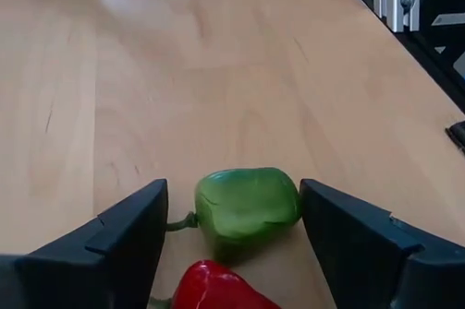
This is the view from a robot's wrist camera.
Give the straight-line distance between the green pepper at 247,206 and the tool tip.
14 mm
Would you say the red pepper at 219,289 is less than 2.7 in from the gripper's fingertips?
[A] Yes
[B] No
A
